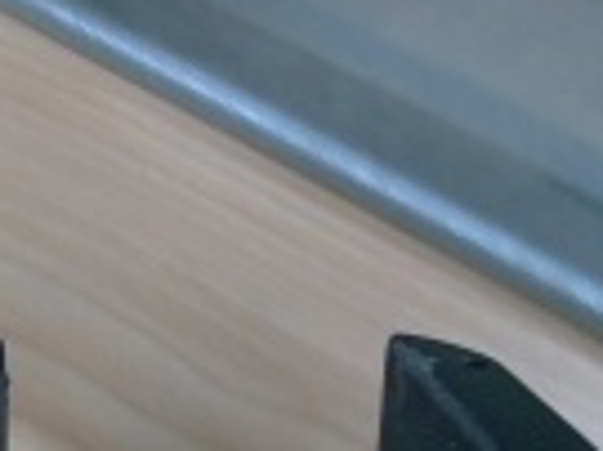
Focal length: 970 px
the surface at (x=493, y=270) → the surface at (x=292, y=42) length = 7.1 cm
the surface at (x=587, y=341) distance from lens = 20.9 cm
the surface at (x=355, y=82) camera range = 23.3 cm
the surface at (x=596, y=350)–the surface at (x=355, y=82) distance = 7.9 cm
